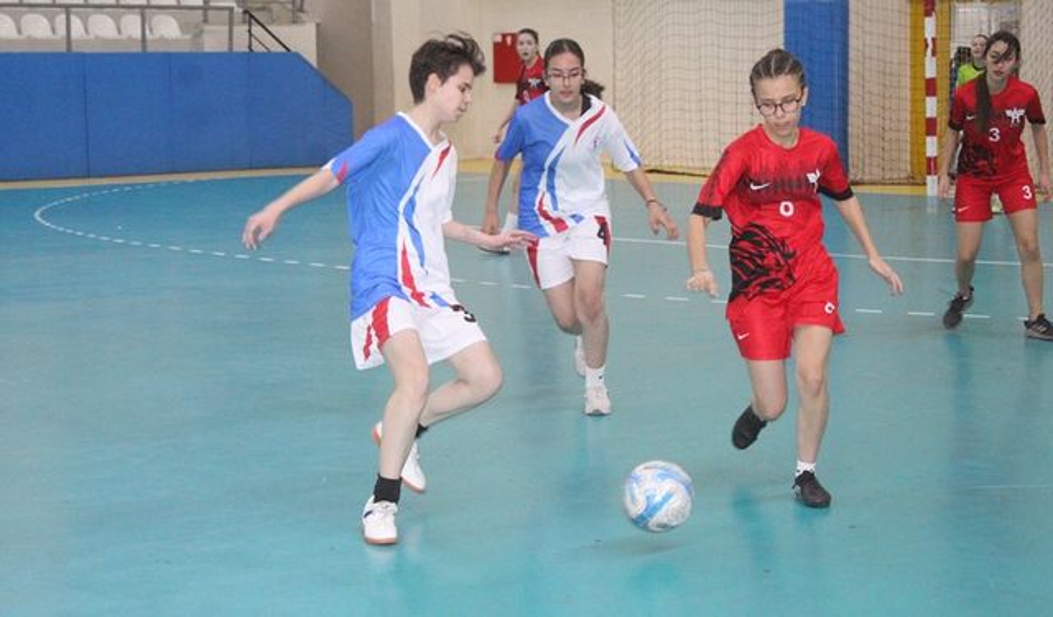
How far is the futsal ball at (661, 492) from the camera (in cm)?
556.2
